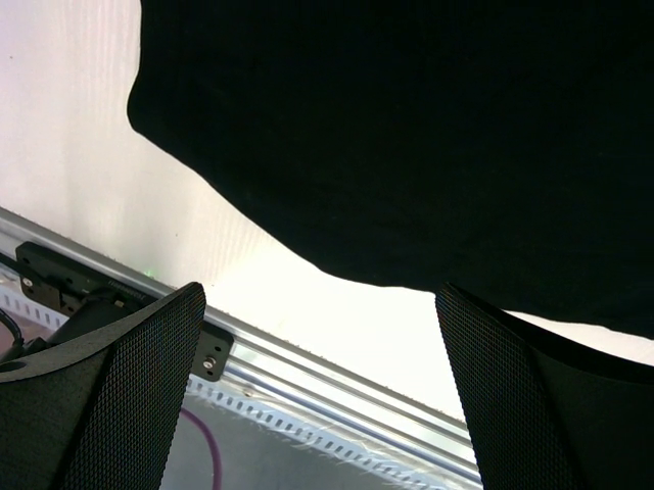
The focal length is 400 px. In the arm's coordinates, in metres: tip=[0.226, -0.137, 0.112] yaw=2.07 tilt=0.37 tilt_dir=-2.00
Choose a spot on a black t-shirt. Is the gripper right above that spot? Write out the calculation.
Black t-shirt: pixel (421, 145)
Spot straight below the gripper: (359, 184)
Error right in the image ≈ 0.031 m
Error up in the image ≈ 0.026 m
Image right, in the arm's axes = (cos(yaw), sin(yaw)) = (cos(2.07), sin(2.07)) = (-0.479, 0.878)
Image up, in the arm's axes = (-sin(yaw), cos(yaw)) = (-0.878, -0.479)
Move = error right × image right + error up × image up = 0.031 × (-0.479, 0.878) + 0.026 × (-0.878, -0.479) = (-0.038, 0.015) m
New position = tip + move = (0.226, -0.137) + (-0.038, 0.015) = (0.188, -0.122) m
Length of the move = √((-0.038)² + 0.015²) = 0.041 m
Lined up (within 0.02 m)? 0.041 ≥ 0.02, so no
